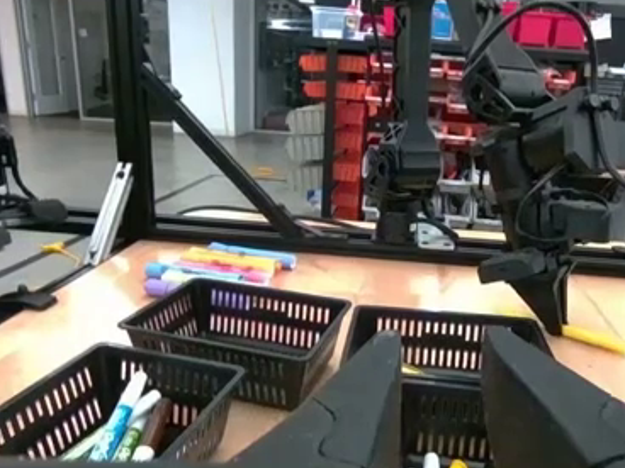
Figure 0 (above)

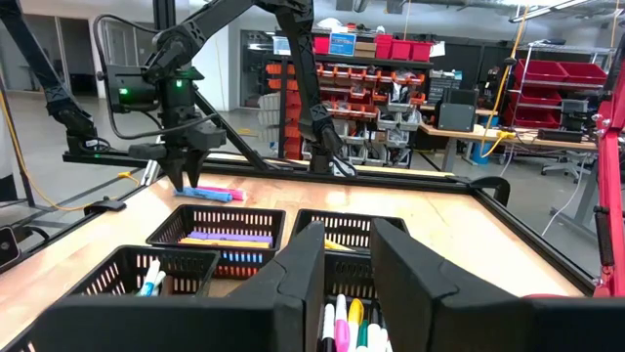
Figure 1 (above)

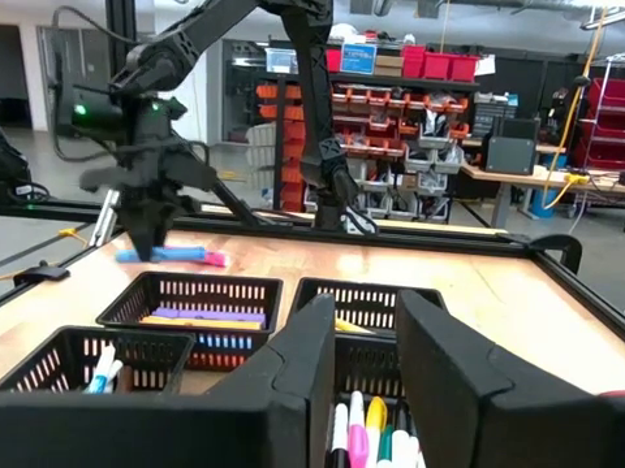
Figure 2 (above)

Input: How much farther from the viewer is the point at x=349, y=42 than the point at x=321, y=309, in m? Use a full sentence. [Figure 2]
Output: How much farther the point at x=349, y=42 is than the point at x=321, y=309 from the camera: 1.94 m.
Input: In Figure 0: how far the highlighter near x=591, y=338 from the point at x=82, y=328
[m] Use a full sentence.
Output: The actual distance between the highlighter near x=591, y=338 and the point at x=82, y=328 is close to 0.49 m.
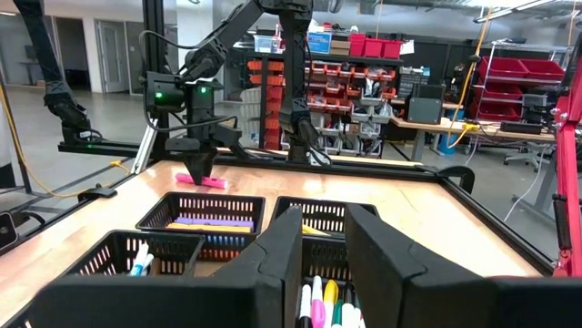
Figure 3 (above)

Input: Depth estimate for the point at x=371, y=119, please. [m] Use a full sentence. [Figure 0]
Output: The distance between the lens and the point at x=371, y=119 is 2.40 m.
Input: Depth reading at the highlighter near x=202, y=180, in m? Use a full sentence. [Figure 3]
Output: The depth of the highlighter near x=202, y=180 is 0.62 m.
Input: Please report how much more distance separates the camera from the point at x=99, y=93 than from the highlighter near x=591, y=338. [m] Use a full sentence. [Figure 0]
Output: From the camera, the point at x=99, y=93 is more distant than the highlighter near x=591, y=338 by 4.32 m.
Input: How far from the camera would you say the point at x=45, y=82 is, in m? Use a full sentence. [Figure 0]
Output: The point at x=45, y=82 has a depth from the camera of 4.71 m.
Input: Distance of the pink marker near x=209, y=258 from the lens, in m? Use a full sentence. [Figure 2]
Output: From where the picture was taken, the pink marker near x=209, y=258 is about 0.64 m away.
